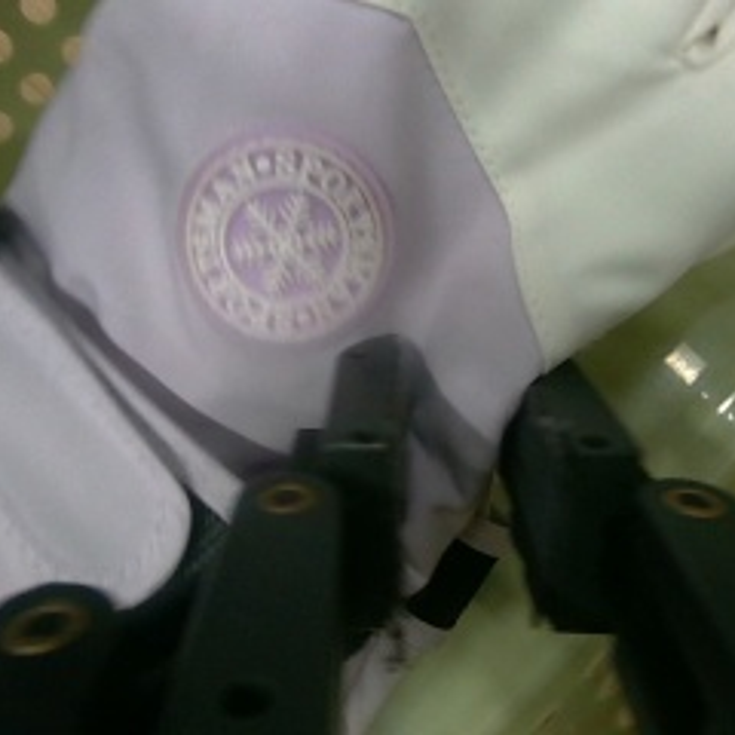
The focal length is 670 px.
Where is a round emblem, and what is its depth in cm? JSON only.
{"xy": [283, 206], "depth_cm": 8.8}
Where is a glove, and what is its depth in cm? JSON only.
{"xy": [329, 173], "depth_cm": 8.7}
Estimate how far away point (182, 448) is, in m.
0.087
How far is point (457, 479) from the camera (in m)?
0.098
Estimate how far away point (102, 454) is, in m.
0.085
